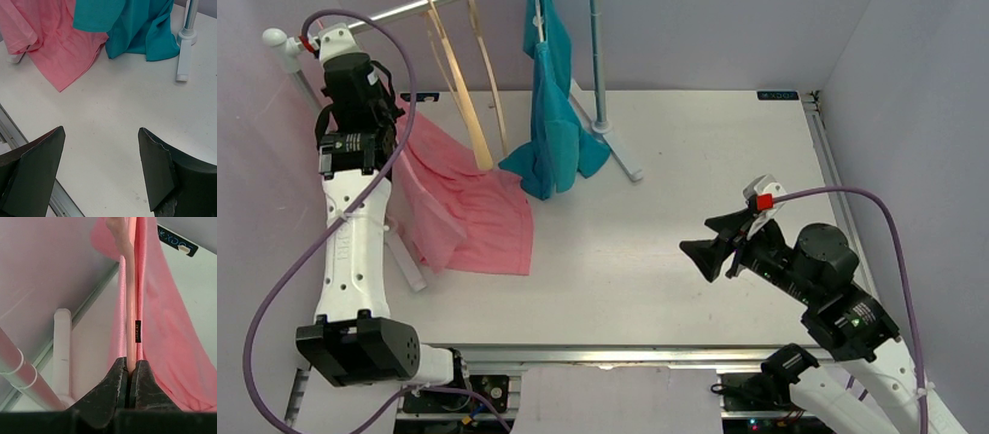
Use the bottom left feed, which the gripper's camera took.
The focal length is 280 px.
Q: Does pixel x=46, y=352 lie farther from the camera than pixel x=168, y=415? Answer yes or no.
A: yes
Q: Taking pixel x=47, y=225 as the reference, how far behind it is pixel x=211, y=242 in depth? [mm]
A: approximately 211 millimetres
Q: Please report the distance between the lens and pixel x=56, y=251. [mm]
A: approximately 422 millimetres
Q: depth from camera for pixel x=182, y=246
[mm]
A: approximately 602 millimetres
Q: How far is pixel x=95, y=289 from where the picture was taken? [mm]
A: approximately 581 millimetres
